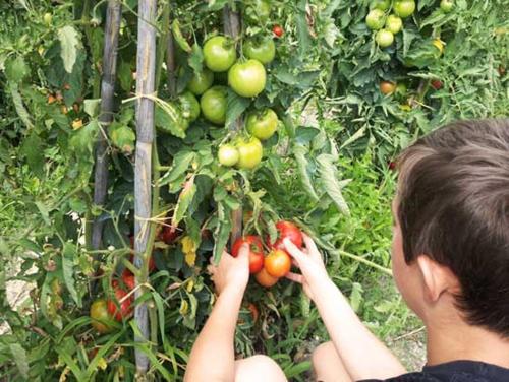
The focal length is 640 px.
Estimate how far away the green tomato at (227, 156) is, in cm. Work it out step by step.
Edges: (228, 143), (228, 166)
Physical size ≈ 5.2 cm
Size in pixels = 166 - 143 = 23 px
Distance = focal length × physical size / size in pixels = 640 × 5.2 / 23 = 144.7 cm
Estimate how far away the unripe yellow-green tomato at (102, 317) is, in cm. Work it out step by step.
Edges: (95, 300), (106, 332)
Physical size ≈ 8.8 cm
Size in pixels = √((106 - 95)² + (332 - 300)²) = 34 px
Distance = focal length × physical size / size in pixels = 640 × 8.8 / 34 = 165.6 cm
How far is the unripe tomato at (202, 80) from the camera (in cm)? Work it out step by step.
Edges: (208, 69), (193, 94)
Physical size ≈ 6.7 cm
Size in pixels = √((208 - 193)² + (94 - 69)²) = 29 px
Distance = focal length × physical size / size in pixels = 640 × 6.7 / 29 = 147.9 cm
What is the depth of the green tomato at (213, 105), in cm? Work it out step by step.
Edges: (214, 86), (214, 123)
Physical size ≈ 8.7 cm
Size in pixels = 123 - 86 = 37 px
Distance = focal length × physical size / size in pixels = 640 × 8.7 / 37 = 150.5 cm
